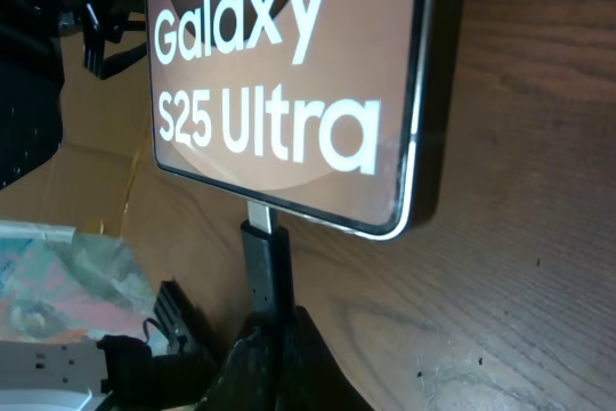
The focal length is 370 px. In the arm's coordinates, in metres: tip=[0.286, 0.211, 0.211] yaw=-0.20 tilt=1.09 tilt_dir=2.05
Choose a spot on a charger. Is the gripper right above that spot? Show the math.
Charger: at (261, 268)
Going straight down, the gripper lands at: (540, 335)
Gap right in the picture ~ 0.010 m, ignoring height (the point only appears left of the landing spot because of the viewpoint)
Gap up in the picture ~ 0.015 m
Picture right, in the arm's axes = (cos(yaw), sin(yaw)) = (cos(-0.20), sin(-0.20)) = (0.980, -0.199)
Picture up, in the arm's axes = (-sin(yaw), cos(yaw)) = (0.199, 0.980)
Move = gap right * picture right + gap up * picture up = 0.010 * (0.980, -0.199) + 0.015 * (0.199, 0.980) = (0.013, 0.013) m
Goal = tip + move = (0.286, 0.211) + (0.013, 0.013) = (0.299, 0.224) m
Distance to move = sqrt(0.013**2 + 0.013**2) = 0.018 m
Lined up (within 0.02 m)? 0.018 < 0.02, so yes
